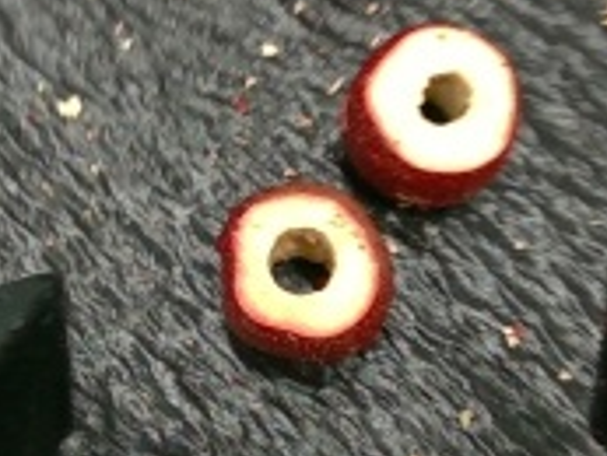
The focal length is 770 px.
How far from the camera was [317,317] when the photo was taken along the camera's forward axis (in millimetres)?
122

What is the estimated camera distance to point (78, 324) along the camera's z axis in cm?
13.8

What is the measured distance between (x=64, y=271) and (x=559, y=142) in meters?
0.097

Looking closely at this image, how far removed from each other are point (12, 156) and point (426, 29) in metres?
0.080

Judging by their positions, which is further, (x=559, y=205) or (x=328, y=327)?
(x=559, y=205)

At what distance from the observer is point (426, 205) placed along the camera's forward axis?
0.137 meters

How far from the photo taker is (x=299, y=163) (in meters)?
0.149

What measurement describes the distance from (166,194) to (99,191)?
0.50 inches

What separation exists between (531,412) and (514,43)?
0.072 m

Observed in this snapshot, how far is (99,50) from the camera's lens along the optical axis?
0.153 metres

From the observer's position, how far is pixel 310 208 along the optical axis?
0.411 feet

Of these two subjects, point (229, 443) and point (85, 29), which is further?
point (85, 29)

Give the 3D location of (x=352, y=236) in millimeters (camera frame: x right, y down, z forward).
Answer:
(8, 1, 125)

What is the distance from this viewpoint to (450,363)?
0.451 feet

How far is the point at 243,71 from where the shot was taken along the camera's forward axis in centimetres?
15.4

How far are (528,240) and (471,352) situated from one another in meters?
0.024

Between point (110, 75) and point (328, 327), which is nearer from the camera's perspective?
point (328, 327)

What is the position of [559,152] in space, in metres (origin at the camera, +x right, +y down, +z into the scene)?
(0.049, -0.014, 0.148)

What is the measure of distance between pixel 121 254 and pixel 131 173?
16mm

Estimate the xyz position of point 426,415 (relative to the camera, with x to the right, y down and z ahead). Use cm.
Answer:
(2.1, 3.3, 13.4)

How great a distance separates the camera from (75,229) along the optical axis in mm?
144
